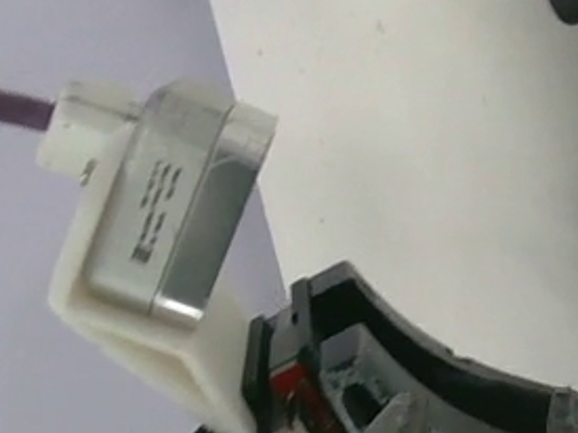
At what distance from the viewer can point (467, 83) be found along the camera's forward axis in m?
0.34

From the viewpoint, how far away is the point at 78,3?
26.49 inches

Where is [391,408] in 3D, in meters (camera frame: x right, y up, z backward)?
(0.015, -0.028, -0.130)

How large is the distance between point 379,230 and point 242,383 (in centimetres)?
28.7

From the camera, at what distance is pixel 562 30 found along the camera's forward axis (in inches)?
10.73

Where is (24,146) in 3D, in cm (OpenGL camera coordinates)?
(-17.3, 4.6, -67.7)

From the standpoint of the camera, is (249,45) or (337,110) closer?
(337,110)

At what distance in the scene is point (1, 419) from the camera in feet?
2.33

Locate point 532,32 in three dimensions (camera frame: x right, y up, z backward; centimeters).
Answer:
(7.9, 6.0, -29.0)

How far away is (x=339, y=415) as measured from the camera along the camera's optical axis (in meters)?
0.18

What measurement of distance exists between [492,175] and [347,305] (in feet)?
0.44

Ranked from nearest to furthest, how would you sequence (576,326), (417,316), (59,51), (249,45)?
(576,326) → (417,316) → (249,45) → (59,51)

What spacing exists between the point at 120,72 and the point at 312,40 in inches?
9.16

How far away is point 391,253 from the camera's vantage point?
18.40 inches

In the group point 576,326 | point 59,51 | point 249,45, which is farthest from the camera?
point 59,51

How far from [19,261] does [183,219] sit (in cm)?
53.5

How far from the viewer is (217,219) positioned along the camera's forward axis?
18.2 cm

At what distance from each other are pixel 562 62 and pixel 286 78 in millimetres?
292

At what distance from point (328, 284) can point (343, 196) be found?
0.28 meters

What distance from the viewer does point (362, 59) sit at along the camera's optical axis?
0.44 metres

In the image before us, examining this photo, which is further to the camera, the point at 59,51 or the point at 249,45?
the point at 59,51

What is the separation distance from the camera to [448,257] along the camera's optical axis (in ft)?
1.32
